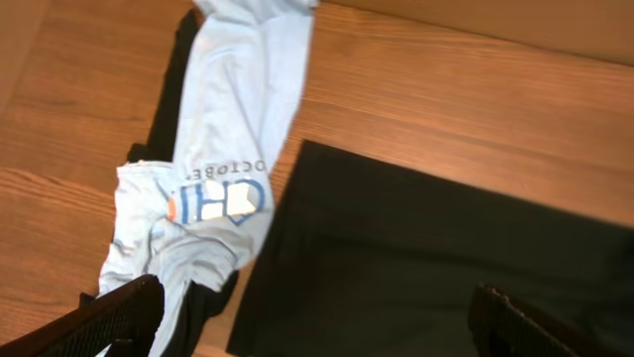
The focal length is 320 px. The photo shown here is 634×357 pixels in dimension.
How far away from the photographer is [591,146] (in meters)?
0.462

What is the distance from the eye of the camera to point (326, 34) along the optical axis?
500 mm

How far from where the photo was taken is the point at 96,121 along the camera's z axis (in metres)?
0.488

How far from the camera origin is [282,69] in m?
0.487

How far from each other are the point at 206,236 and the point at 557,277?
1.566ft

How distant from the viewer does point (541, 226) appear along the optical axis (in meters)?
0.447

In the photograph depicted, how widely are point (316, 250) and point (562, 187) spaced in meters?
0.361

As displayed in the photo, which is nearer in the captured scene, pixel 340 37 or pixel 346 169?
pixel 346 169

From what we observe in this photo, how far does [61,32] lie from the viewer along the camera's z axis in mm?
512

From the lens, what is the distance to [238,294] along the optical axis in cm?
44.6

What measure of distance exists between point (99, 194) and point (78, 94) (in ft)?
0.540

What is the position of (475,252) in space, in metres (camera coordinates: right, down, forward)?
(0.219, 0.101, 0.445)

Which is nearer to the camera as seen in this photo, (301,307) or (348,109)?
(301,307)

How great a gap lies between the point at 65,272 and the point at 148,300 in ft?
1.621

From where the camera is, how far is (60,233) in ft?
1.523

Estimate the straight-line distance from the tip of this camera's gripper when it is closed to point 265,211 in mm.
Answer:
365

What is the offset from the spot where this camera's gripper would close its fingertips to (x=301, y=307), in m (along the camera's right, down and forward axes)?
(-0.022, 0.143, 0.345)

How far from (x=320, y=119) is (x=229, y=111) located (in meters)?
0.132

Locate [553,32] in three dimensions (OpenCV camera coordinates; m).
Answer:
(0.334, -0.209, 0.453)

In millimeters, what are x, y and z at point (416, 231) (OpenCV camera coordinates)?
(138, 73, 451)

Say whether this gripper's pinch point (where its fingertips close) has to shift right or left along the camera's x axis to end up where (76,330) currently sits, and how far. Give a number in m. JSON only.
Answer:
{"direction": "left", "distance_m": 0.047}

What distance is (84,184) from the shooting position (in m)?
0.474

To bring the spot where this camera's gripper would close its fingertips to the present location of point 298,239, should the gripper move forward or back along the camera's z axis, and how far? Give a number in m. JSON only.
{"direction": "forward", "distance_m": 0.359}

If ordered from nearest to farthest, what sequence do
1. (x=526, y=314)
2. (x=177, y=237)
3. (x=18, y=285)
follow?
(x=526, y=314)
(x=177, y=237)
(x=18, y=285)

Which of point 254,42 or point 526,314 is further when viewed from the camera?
point 254,42

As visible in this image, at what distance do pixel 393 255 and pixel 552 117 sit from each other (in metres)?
0.311

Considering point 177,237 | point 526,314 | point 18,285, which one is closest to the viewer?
point 526,314
